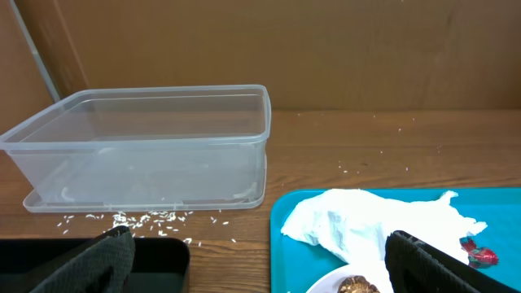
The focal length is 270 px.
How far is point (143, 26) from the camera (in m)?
0.540
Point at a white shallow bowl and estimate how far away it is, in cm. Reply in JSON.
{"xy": [373, 271], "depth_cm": 23.9}
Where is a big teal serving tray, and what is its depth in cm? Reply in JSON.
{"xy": [303, 261], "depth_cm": 26.8}
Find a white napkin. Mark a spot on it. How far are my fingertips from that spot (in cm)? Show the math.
Where the fingertips would meet: at (259, 240), depth ≈ 9.5 cm
White napkin: at (346, 220), depth ≈ 26.4 cm
Forward = object depth − fingertip depth = 26.4 − 9.5 = 16.9 cm
Right of the fingertips ≈ 8.5 cm
Down from the fingertips ≈ 3.9 cm
Distance = √(forward² + right² + down²) = √(16.9² + 8.5² + 3.9²) = 19.3 cm
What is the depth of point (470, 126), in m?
0.518
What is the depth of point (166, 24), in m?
0.536
